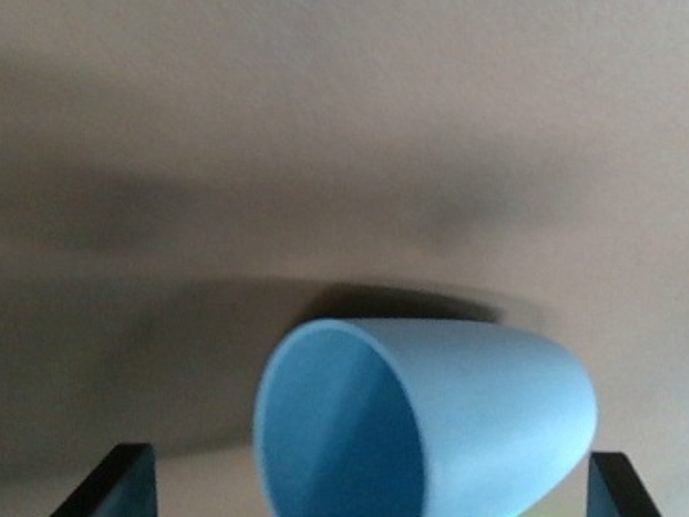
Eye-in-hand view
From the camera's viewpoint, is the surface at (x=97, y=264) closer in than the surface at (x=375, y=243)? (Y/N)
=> Y
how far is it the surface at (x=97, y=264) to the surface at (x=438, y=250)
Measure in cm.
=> 10.9
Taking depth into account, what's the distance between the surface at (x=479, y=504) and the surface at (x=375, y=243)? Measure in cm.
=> 8.2
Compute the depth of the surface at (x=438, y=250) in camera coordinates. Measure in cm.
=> 24.7
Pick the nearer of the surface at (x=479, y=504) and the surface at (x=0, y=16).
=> surface at (x=0, y=16)
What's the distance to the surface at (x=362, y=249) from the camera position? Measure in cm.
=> 22.9
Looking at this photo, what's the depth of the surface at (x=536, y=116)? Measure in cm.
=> 22.5
